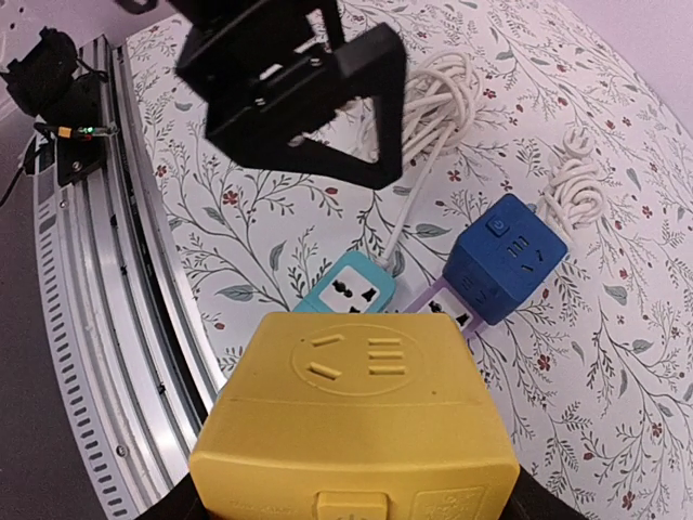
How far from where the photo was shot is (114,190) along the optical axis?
1.121 ft

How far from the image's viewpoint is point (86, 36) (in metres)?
0.439

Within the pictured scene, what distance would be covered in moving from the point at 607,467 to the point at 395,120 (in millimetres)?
348

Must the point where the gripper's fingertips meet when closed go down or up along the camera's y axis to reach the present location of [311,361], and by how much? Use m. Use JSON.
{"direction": "up", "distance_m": 0.029}

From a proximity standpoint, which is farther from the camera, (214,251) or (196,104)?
(196,104)

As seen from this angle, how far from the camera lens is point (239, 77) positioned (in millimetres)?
110

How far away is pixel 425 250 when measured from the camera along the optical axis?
1.038 ft

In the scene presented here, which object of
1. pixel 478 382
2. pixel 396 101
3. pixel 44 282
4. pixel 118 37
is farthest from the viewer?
pixel 118 37

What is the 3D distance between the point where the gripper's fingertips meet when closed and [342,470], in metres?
0.045

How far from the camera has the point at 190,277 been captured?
0.308 meters

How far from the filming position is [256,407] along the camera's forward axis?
0.218 feet

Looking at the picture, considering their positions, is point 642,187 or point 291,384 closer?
point 291,384

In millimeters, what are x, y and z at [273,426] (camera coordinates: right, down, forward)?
(-14, 31, 62)

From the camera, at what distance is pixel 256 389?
0.236 ft

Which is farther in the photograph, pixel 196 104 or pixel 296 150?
pixel 196 104

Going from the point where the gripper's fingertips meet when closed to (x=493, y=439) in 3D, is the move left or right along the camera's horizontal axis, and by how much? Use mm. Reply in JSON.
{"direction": "right", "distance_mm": 25}

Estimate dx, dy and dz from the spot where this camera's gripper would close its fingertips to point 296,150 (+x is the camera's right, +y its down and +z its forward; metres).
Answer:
(-0.019, -0.090, 0.031)

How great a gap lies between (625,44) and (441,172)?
0.455 metres

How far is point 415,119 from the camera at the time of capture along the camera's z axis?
0.346 m

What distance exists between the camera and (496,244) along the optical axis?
0.221 m

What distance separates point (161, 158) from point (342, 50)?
320 mm

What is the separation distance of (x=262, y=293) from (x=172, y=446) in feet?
0.510

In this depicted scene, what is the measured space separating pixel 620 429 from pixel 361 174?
0.333m

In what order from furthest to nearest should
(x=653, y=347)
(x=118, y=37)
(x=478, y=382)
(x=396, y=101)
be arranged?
(x=118, y=37), (x=653, y=347), (x=396, y=101), (x=478, y=382)

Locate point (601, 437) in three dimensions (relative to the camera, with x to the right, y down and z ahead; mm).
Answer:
(231, 163, 254)

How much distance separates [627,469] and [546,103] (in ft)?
1.366

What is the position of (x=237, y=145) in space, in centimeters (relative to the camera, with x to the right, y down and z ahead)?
(-3.5, -3.6, 11.1)
